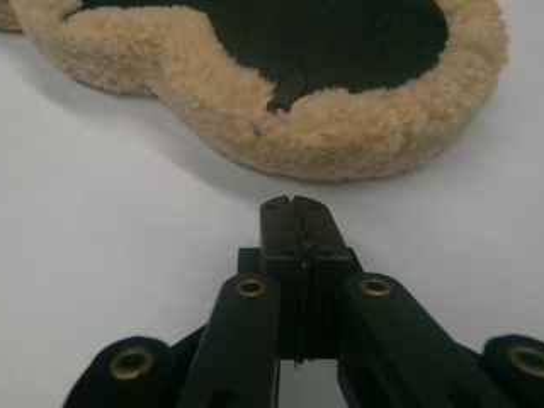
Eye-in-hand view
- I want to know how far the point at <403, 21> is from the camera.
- 142 mm
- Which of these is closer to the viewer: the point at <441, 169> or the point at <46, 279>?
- The point at <46, 279>
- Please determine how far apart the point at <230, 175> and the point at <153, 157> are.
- 31 mm
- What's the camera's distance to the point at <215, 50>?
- 132 mm
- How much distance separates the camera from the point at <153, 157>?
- 140 mm
